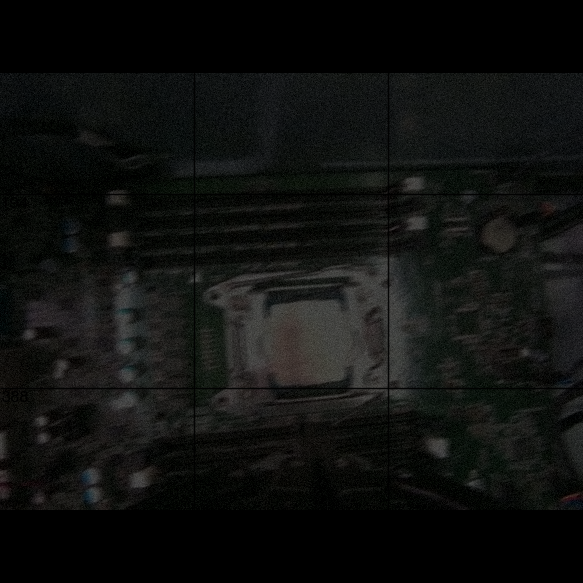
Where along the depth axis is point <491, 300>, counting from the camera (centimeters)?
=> 20.9
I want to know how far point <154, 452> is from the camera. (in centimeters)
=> 17.4
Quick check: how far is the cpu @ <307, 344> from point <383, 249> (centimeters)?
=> 6.8
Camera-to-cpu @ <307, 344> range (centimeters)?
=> 18.9
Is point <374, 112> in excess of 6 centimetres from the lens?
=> yes
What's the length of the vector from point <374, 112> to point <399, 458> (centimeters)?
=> 17.3
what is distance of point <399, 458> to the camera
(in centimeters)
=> 19.6
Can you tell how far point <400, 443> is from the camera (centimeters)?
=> 19.7
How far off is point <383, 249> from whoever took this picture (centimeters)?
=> 20.1
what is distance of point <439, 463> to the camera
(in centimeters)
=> 18.4
